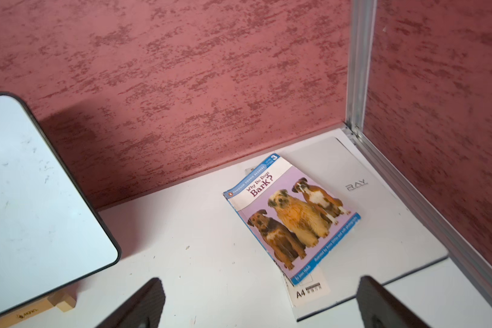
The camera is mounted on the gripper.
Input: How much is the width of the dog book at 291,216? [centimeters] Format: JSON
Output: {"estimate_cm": 15}
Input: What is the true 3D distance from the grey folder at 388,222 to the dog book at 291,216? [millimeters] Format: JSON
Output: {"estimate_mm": 156}
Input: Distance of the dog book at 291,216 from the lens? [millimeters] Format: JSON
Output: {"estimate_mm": 367}
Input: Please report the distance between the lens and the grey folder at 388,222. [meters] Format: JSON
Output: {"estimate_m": 0.33}
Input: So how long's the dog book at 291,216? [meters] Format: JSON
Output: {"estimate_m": 0.22}
